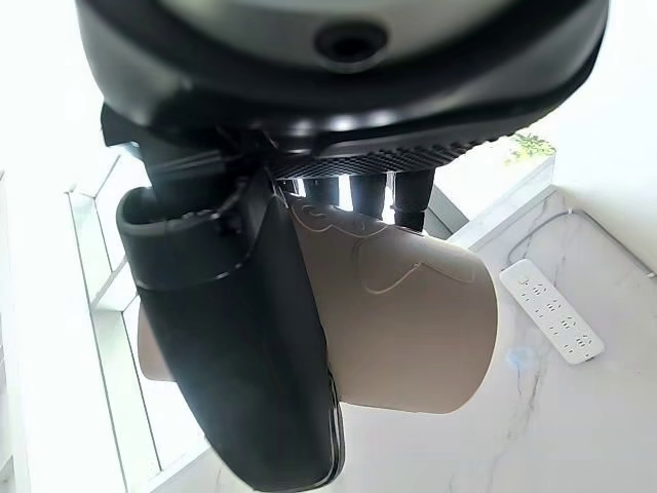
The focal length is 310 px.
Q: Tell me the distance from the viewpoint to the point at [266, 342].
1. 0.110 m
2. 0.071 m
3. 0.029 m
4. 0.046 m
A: 2. 0.071 m
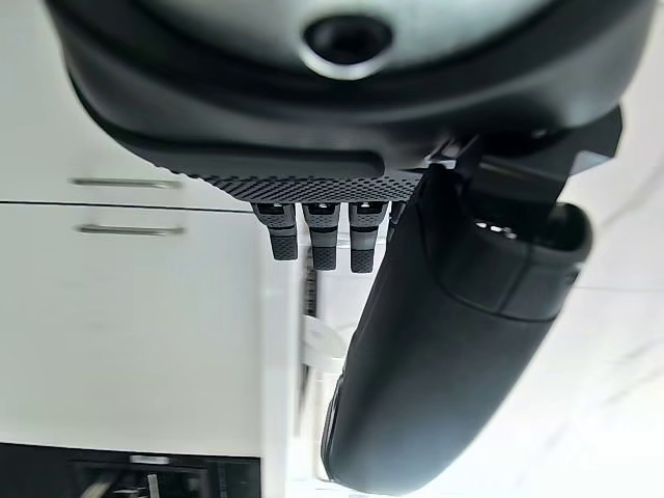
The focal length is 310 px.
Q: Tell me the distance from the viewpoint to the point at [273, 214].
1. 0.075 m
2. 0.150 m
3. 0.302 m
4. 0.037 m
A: 2. 0.150 m
